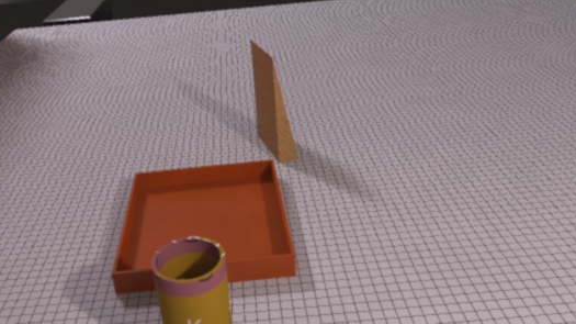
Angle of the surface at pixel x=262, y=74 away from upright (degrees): 0 degrees
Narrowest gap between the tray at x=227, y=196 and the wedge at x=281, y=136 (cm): 2.8cm
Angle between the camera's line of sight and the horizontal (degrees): 28 degrees
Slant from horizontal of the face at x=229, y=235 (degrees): 0 degrees
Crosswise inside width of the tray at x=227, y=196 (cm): 13.7cm
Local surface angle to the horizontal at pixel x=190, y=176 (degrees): 90 degrees
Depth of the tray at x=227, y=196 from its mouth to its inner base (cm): 1.7cm
